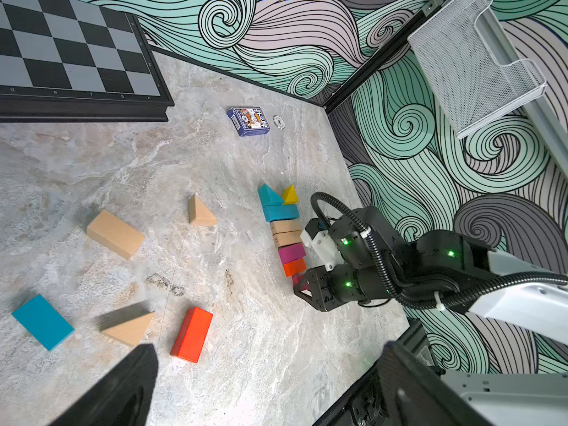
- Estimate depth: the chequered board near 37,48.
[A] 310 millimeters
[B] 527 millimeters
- [A]
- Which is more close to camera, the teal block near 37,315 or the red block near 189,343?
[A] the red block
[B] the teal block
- [B]
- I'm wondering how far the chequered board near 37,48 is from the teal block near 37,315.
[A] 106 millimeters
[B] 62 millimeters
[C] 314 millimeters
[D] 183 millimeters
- [C]
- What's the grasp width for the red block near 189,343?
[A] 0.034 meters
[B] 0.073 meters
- [A]
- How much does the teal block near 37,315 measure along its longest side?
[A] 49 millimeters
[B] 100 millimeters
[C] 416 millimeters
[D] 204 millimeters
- [A]
